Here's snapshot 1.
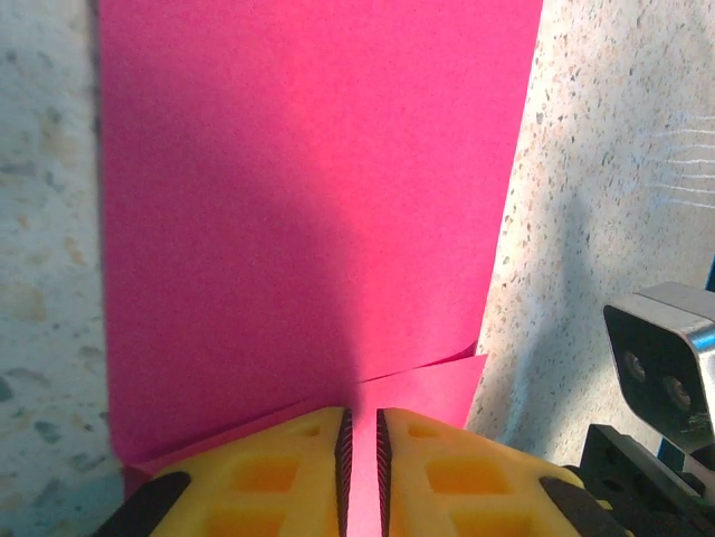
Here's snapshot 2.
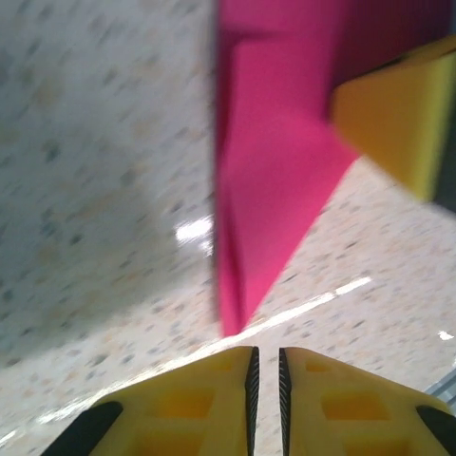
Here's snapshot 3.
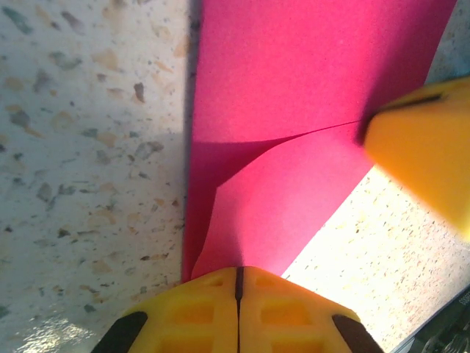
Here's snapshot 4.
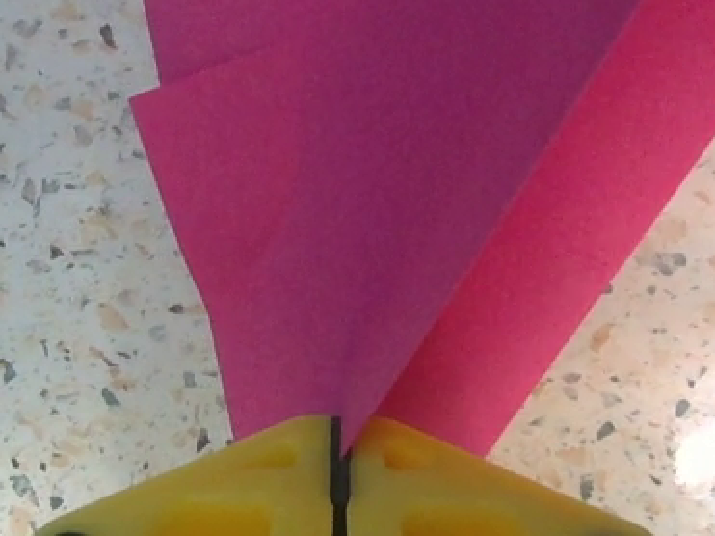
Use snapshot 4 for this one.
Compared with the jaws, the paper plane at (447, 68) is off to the right.
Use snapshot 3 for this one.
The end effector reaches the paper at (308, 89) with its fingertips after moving 1.8 centimeters right, 5.9 centimeters up and 1.2 centimeters forward.
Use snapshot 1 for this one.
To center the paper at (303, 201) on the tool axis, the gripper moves 1.1 centimeters left and 4.8 centimeters up.
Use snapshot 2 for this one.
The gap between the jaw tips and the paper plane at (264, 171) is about 5.4 centimeters.
